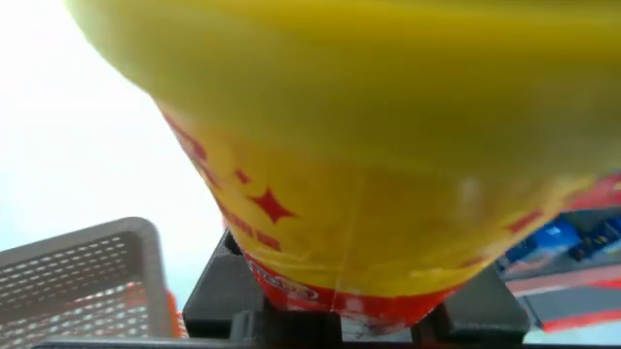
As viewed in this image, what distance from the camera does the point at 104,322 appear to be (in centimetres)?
34.4

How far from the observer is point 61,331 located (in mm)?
340

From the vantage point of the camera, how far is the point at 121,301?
1.168ft

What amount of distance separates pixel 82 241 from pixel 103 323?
95 millimetres

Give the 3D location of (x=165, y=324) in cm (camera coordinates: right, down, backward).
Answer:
(-13.0, 13.5, -28.3)

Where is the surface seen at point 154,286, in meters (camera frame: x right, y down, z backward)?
(-0.149, 0.107, -0.302)

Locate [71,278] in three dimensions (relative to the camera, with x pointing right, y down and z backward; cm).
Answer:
(-25.9, 11.3, -34.0)

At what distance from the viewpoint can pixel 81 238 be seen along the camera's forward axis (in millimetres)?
331

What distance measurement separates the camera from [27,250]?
1.036ft

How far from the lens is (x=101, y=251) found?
33.9 centimetres

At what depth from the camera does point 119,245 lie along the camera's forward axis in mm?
343

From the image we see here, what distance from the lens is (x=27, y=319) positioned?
338 mm

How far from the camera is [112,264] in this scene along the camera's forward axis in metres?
0.349
